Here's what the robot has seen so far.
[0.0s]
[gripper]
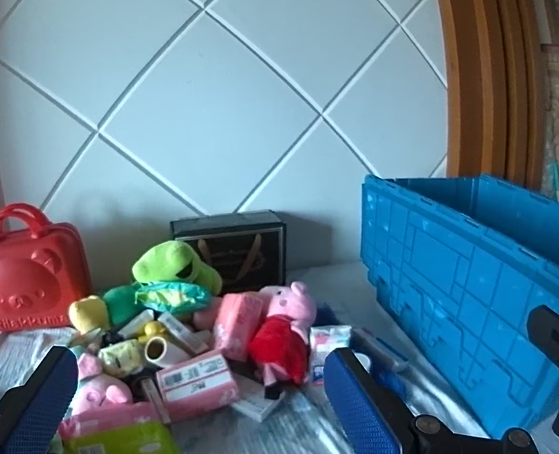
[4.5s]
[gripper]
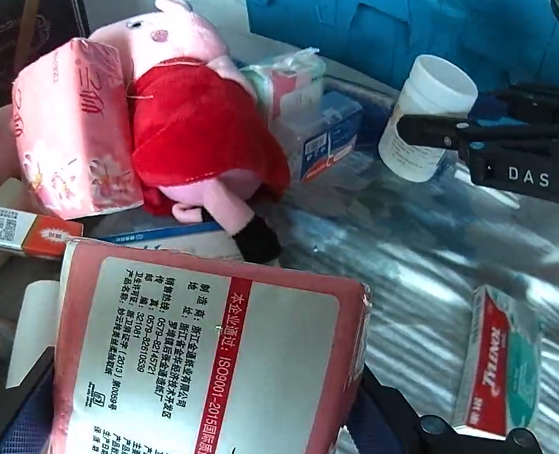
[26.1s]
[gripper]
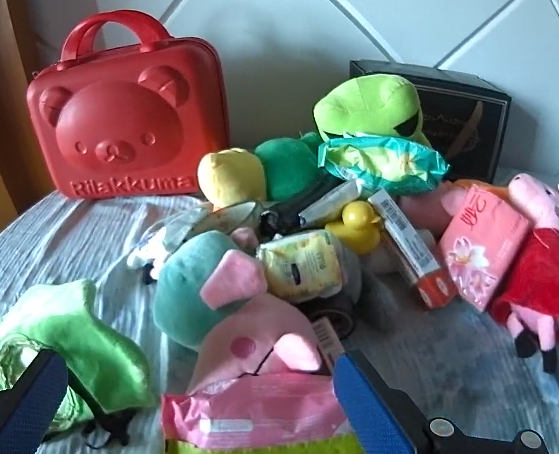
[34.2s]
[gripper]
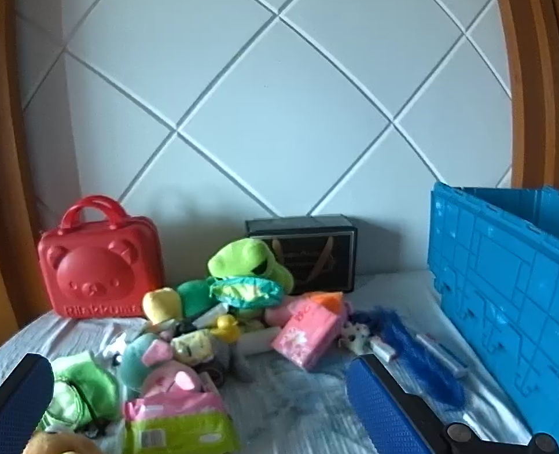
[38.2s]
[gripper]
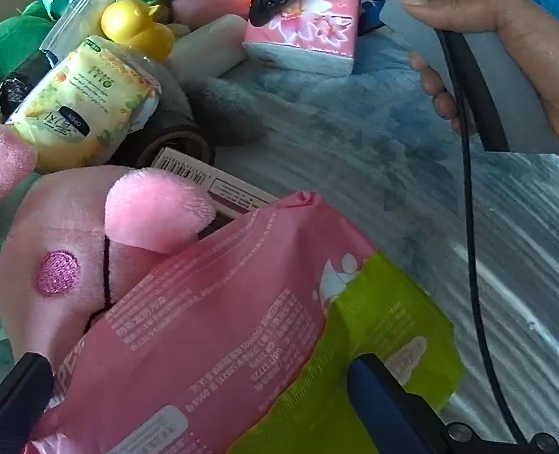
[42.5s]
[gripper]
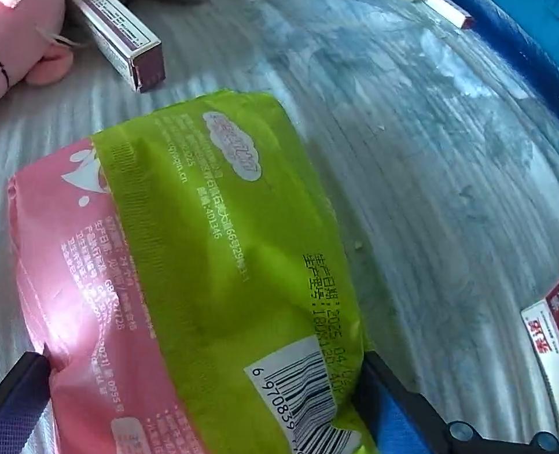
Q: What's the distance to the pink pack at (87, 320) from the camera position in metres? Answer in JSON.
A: {"value_m": 0.075}
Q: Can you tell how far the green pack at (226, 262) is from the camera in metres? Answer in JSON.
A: {"value_m": 0.086}
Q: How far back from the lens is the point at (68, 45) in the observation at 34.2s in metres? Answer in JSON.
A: {"value_m": 0.781}
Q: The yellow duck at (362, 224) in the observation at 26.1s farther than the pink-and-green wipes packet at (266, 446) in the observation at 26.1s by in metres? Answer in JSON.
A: {"value_m": 0.150}
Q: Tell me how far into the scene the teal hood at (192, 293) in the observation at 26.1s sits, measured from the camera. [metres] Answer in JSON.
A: {"value_m": 0.284}
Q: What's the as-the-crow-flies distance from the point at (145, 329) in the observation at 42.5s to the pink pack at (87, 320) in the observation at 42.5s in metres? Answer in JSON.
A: {"value_m": 0.015}
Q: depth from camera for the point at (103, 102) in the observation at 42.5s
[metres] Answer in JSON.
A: {"value_m": 0.157}
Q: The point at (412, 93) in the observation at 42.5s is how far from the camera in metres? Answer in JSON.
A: {"value_m": 0.204}
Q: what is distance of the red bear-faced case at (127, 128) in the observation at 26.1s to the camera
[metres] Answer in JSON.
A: {"value_m": 0.439}
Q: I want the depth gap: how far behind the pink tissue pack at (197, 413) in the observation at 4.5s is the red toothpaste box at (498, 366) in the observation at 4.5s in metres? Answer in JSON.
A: {"value_m": 0.121}
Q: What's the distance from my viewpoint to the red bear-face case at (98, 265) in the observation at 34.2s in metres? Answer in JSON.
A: {"value_m": 0.723}
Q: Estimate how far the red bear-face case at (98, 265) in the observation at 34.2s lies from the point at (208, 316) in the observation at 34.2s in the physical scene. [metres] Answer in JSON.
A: {"value_m": 0.298}
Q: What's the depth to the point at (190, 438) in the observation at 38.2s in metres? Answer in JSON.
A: {"value_m": 0.076}
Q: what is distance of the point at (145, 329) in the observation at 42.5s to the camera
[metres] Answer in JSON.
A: {"value_m": 0.075}
